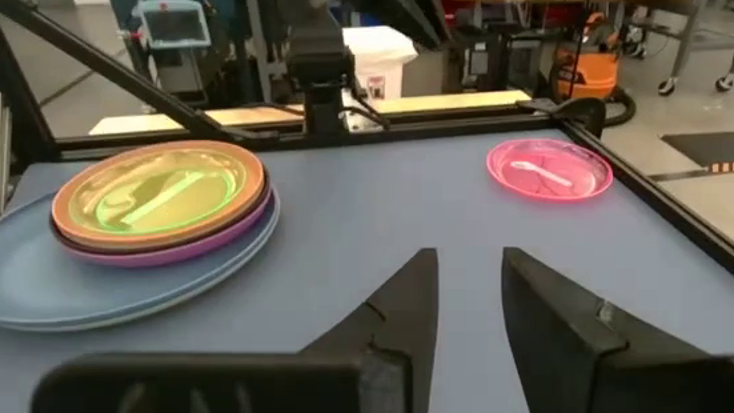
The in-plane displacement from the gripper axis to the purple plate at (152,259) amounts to 9.5 in to the left and 4.9 in down.
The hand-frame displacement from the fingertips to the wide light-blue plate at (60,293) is 12.1 in to the left, 5.6 in down and 7.7 in forward.
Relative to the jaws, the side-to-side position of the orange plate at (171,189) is 10.6 in to the left.
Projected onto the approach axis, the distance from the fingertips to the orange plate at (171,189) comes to 12.1 in.
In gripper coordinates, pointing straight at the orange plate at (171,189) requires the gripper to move down.
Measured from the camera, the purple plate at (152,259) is 14.0 in away.
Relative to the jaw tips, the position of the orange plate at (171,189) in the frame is higher.
